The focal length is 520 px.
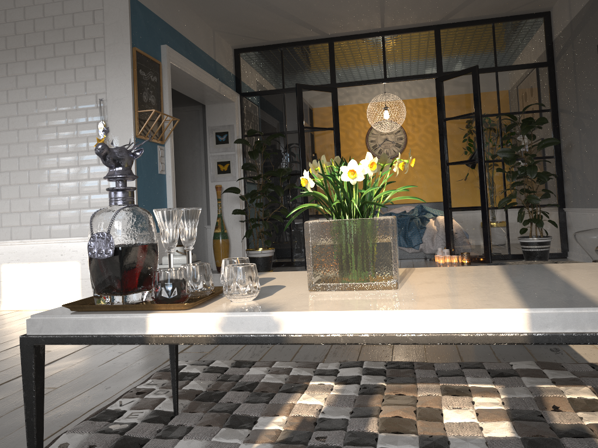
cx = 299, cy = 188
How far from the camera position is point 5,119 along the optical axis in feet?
14.8

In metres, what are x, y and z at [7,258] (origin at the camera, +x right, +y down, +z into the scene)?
(-2.54, 0.60, 4.50)

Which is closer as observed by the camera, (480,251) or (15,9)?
(15,9)

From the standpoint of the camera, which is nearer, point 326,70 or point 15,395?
point 15,395

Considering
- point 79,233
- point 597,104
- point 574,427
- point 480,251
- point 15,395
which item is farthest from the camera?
point 480,251

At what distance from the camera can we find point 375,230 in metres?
1.22

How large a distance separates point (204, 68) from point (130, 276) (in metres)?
5.07

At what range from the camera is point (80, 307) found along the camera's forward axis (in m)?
1.14

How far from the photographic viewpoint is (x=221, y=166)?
6.91 metres

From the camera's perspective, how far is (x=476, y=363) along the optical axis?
7.24 feet

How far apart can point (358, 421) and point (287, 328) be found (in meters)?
0.83

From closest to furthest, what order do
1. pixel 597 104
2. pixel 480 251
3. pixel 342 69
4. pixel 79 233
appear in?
1. pixel 79 233
2. pixel 597 104
3. pixel 480 251
4. pixel 342 69

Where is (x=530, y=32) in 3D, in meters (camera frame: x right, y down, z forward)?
(2.84, -1.92, 6.33)

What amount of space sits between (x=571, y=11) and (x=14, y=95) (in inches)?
221

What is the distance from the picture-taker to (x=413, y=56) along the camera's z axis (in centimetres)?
661

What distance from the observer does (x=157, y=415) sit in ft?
5.91

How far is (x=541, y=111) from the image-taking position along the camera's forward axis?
6.27 metres

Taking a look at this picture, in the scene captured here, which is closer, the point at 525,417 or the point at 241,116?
the point at 525,417

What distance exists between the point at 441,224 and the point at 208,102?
3504mm

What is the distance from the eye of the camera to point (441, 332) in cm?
96

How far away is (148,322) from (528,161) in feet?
17.5

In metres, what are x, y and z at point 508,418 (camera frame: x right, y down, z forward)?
(0.66, 0.72, 1.62)

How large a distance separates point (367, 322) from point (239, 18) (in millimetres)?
5550
